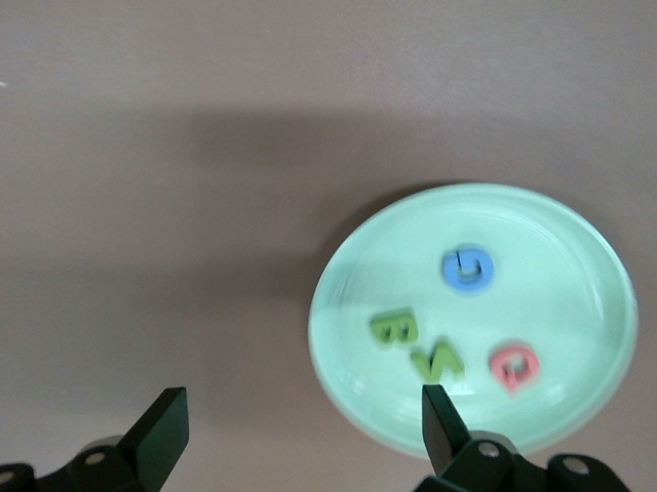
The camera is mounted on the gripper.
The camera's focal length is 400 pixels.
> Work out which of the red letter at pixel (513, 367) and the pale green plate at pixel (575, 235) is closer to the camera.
The pale green plate
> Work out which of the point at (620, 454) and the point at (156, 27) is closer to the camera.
The point at (156, 27)
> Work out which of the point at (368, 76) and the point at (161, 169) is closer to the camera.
The point at (368, 76)
